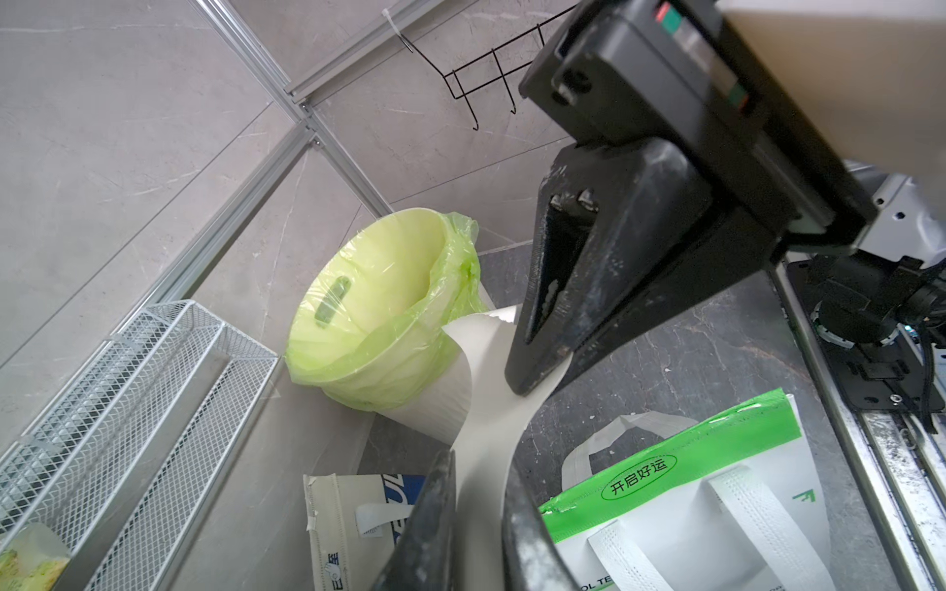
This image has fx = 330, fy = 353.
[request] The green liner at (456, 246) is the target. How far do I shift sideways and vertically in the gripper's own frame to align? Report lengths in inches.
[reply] left by 0.7, then down by 2.1
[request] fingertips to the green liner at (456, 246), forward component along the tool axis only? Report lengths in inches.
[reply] 12.1
